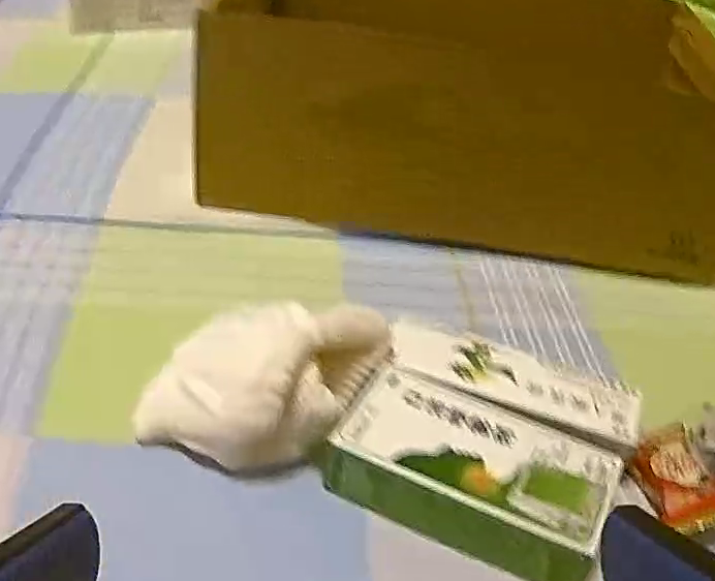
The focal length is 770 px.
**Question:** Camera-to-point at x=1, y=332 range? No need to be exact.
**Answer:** 366 mm.

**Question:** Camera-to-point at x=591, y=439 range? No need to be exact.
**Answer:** 324 mm.

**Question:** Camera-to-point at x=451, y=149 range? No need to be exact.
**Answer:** 426 mm.

